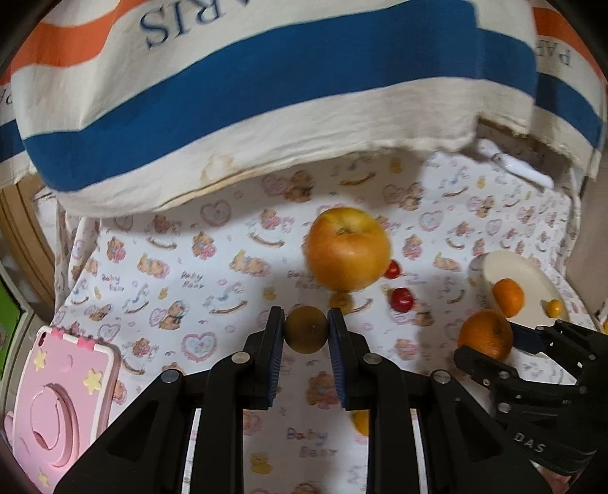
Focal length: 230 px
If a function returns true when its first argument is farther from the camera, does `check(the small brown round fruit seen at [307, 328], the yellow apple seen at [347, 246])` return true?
No
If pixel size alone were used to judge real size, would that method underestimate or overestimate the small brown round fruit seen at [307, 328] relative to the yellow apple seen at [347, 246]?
Overestimate
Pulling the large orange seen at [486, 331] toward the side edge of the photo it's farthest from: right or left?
Left
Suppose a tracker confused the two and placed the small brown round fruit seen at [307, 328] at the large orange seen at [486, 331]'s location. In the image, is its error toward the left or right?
Right
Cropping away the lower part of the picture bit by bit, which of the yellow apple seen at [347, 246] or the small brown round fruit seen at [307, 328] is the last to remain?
The yellow apple
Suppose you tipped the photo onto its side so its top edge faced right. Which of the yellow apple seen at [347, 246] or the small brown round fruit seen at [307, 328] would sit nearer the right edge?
The yellow apple
